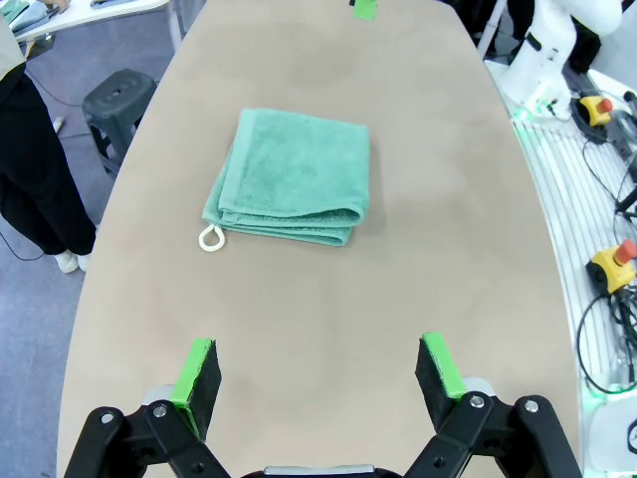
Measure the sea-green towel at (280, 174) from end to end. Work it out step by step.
Real size ≈ 17.9 cm
Edges: (224, 166), (369, 187)
Size in pixels = sqrt((369 - 224)^2 + (187 - 166)^2) = 147 px
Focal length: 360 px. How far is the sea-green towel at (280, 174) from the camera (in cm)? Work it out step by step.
Distance = focal length * real size / size in pixels = 360 * 17.9 / 147 = 43.8 cm
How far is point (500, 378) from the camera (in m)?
0.341
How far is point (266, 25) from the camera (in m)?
0.617
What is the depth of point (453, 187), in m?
0.452
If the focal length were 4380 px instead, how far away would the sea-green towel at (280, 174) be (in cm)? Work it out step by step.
Distance = focal length * real size / size in pixels = 4380 * 17.9 / 147 = 533.3 cm
